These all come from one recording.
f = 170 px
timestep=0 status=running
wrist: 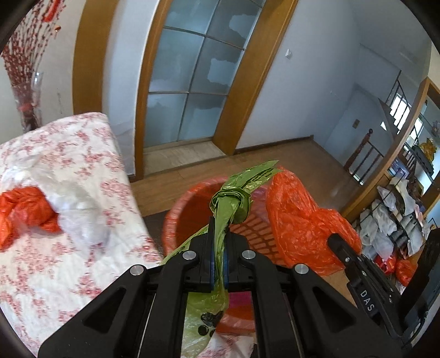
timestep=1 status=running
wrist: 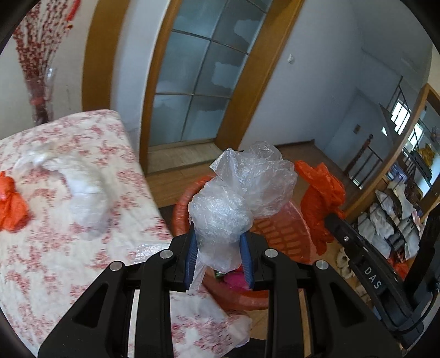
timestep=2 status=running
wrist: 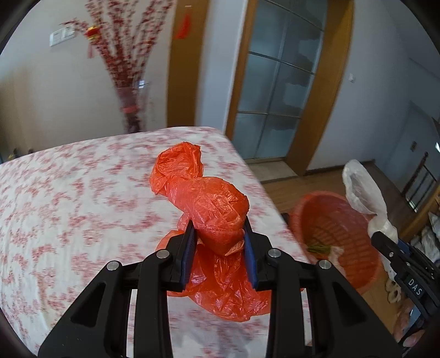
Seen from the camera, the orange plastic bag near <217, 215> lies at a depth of 10.1 cm.
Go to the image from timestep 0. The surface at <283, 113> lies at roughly 191.3 cm from the camera.
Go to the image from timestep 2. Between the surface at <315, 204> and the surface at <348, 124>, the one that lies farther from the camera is the surface at <348, 124>.
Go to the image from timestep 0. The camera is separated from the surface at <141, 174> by 117.4 cm.
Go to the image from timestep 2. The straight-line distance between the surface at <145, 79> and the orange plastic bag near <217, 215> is 84.9 cm.
